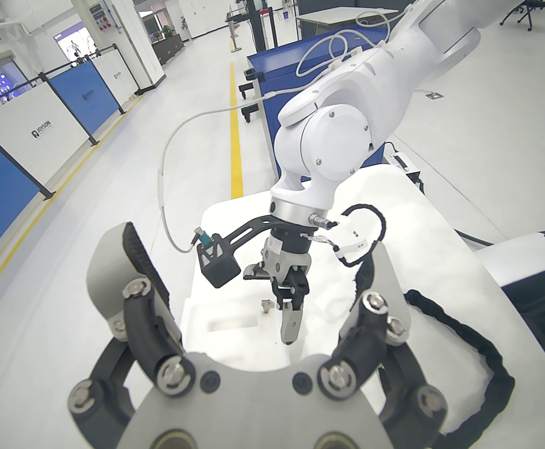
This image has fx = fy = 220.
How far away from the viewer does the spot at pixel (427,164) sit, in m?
Looking through the camera, the spot at pixel (427,164) is about 1.52m away.
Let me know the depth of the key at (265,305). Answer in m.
From the lens, the key at (265,305) is about 0.39m away.
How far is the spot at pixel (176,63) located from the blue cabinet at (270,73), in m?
The Euclidean distance from the spot at pixel (176,63) to the blue cabinet at (270,73) measures 6.77m.
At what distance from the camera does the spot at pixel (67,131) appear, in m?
The distance between the lens and the spot at pixel (67,131) is 2.96m.
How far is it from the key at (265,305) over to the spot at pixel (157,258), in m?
The estimated distance from the spot at pixel (157,258) to the key at (265,305) is 1.29m.
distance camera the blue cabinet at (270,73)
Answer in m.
The camera's distance to the blue cabinet at (270,73) comes out to 0.91m.
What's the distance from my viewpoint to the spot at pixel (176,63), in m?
Looking through the camera, the spot at pixel (176,63) is about 5.80m away.
